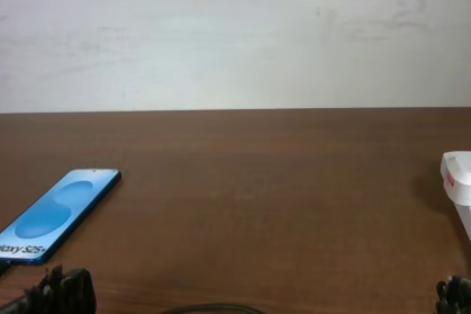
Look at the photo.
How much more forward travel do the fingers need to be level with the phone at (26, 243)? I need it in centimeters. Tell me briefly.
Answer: Around 21.8 cm to go.
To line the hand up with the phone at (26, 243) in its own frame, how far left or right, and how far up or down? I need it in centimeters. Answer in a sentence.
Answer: The in-plane displacement from the gripper axis to the phone at (26, 243) amounts to 24.6 cm to the left and 15.8 cm down.
